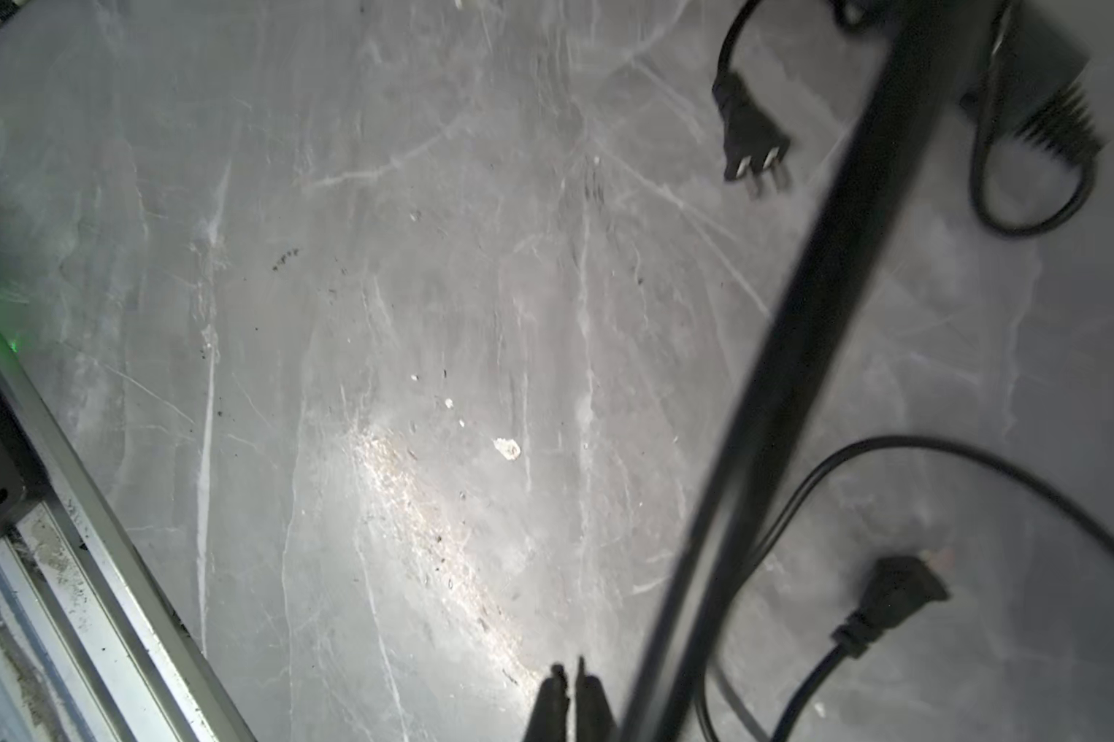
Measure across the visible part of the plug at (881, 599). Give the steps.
True span: about 4.7 cm
Edges: (833, 632), (929, 568)
Span in pixels = sqrt((929 - 833)^2 + (632 - 568)^2) = 115 px
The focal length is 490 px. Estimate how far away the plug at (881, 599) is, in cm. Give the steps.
Distance = focal length * true span / span in pixels = 490 * 4.7 / 115 = 20.0 cm
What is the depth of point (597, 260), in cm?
23.6
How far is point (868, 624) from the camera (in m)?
0.21
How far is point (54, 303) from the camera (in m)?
0.28
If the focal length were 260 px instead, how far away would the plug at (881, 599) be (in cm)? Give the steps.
Distance = focal length * true span / span in pixels = 260 * 4.7 / 115 = 10.6 cm
